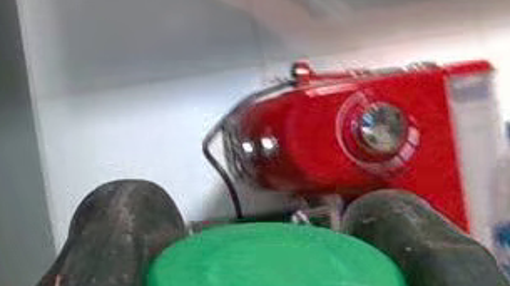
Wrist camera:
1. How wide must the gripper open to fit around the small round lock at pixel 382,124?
4.7 centimeters
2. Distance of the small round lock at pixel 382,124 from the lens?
63.0 centimeters
